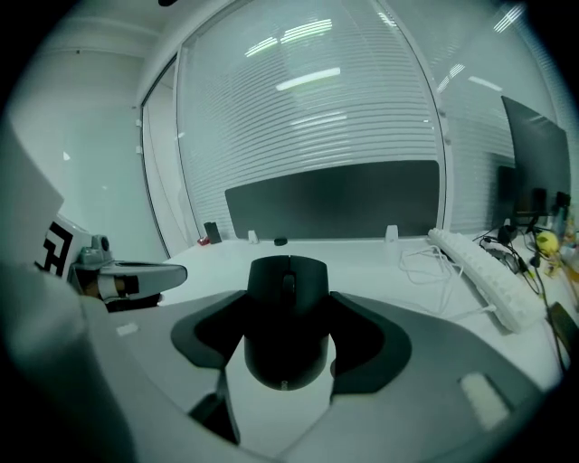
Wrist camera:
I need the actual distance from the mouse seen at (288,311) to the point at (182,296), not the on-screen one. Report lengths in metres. 0.382 metres
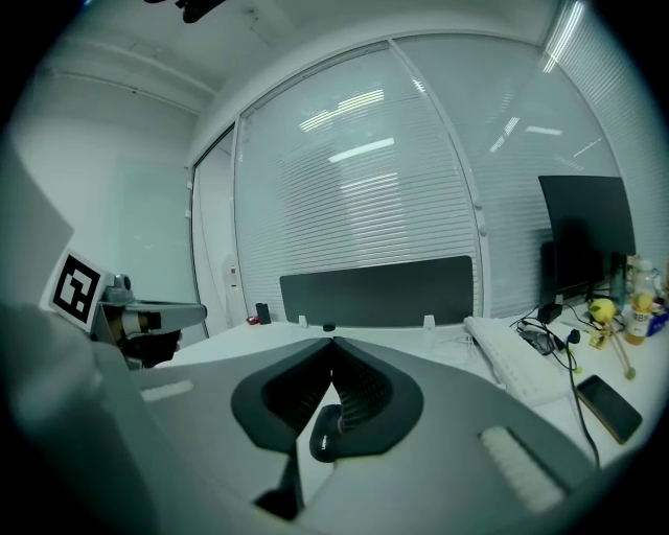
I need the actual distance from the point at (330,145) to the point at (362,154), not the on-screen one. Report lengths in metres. 0.164 metres
